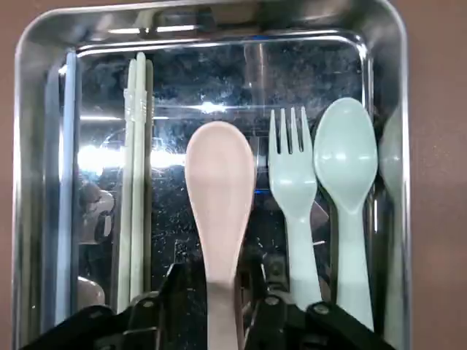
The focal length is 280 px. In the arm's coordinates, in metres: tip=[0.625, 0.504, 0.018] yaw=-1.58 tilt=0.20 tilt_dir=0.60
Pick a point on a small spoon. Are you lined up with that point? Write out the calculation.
Small spoon: at (346, 152)
Where the gripper would land: (218, 275)
Error right in the image: about 0.067 m
Error up in the image: about 0.066 m
Image right, in the arm's axes = (cos(yaw), sin(yaw)) = (cos(-1.58), sin(-1.58)) = (-0.009, -1.000)
Image up, in the arm's axes = (-sin(yaw), cos(yaw)) = (1.000, -0.009)
Move = error right * image right + error up * image up = 0.067 * (-0.009, -1.000) + 0.066 * (1.000, -0.009) = (0.065, -0.068) m
Goal = tip + move = (0.625, 0.504) + (0.065, -0.068) = (0.690, 0.436) m
Distance to move = sqrt(0.065^2 + (-0.068)^2) = 0.094 m
Lined up (within 0.02 m)? 0.094 >= 0.02, so no
